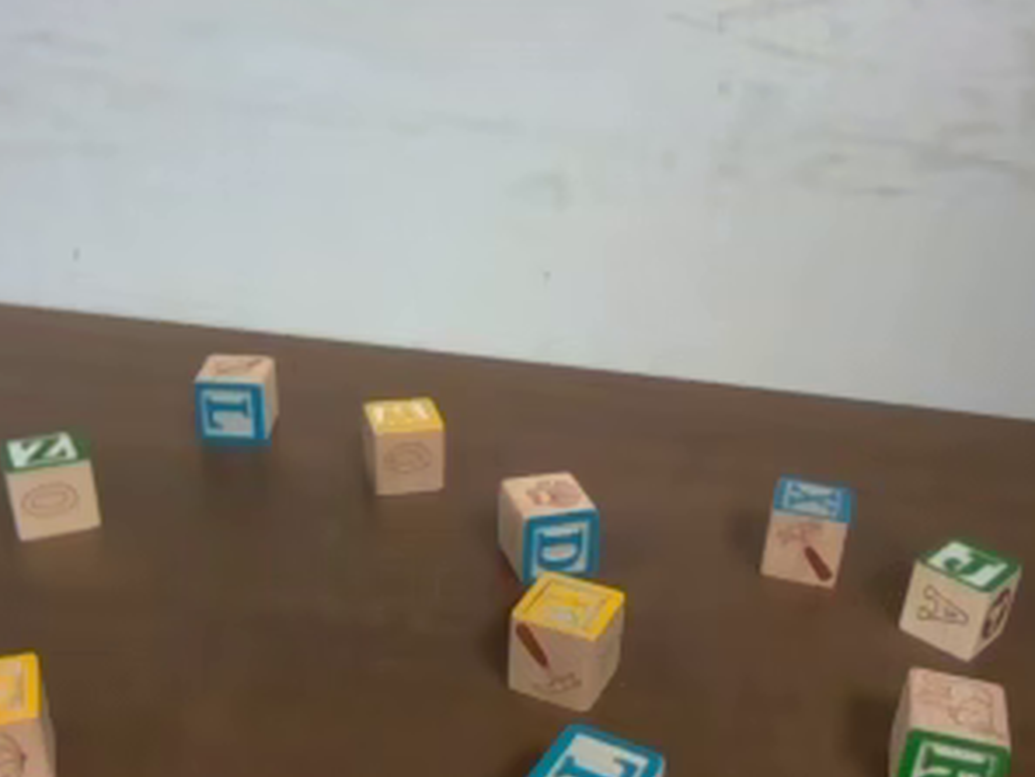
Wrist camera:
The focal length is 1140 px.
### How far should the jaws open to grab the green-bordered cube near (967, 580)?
Approximately 37 mm.

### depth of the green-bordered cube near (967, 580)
Approximately 418 mm.

